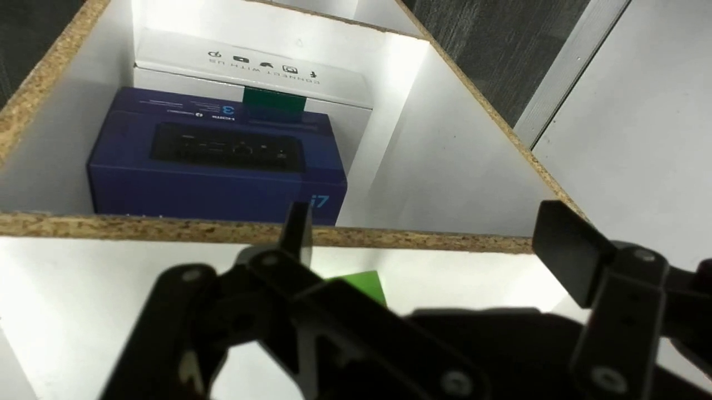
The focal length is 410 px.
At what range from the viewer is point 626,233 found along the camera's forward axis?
126.2 cm

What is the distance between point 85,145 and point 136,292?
134mm

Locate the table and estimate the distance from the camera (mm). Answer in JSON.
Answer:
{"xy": [83, 277], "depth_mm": 156}

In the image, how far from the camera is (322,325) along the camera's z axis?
0.086 m

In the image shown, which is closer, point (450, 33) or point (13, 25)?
point (13, 25)

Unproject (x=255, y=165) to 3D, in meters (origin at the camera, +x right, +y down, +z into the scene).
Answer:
(-0.076, -0.027, 0.299)

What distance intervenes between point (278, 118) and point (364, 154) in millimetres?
158

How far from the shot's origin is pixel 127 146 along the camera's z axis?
0.275 meters

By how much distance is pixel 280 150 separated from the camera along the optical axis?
1.052ft

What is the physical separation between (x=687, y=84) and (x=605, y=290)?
139.1 centimetres

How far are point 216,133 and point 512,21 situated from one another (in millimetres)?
1302

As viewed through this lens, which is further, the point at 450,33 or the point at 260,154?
the point at 450,33

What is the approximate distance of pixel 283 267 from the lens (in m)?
0.109

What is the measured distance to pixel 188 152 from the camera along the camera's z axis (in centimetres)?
28.9

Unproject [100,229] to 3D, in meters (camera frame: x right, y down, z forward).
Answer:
(-0.093, 0.010, 0.147)

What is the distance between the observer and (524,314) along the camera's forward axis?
95 mm

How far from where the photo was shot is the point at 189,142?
0.973ft
